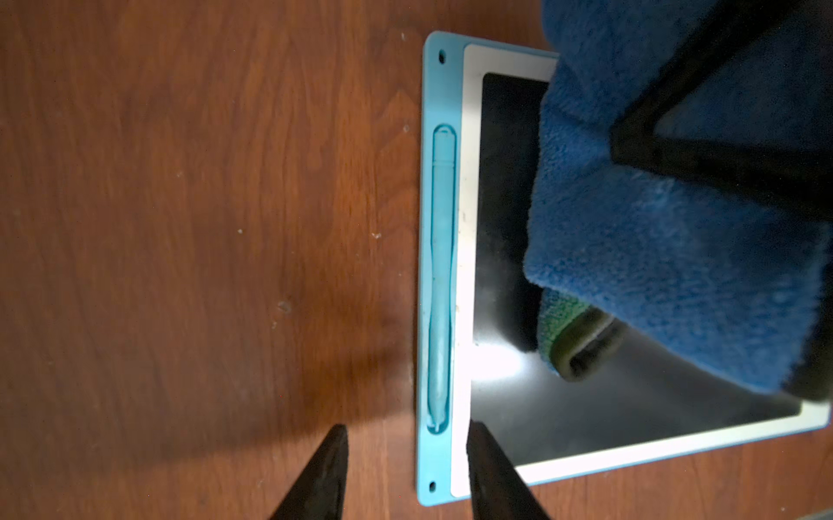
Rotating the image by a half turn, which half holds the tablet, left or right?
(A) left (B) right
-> (A)
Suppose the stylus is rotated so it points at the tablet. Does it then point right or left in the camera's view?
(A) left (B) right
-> (B)
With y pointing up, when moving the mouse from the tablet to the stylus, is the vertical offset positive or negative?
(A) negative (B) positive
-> (B)
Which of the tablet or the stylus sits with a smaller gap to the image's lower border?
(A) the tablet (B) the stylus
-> (A)
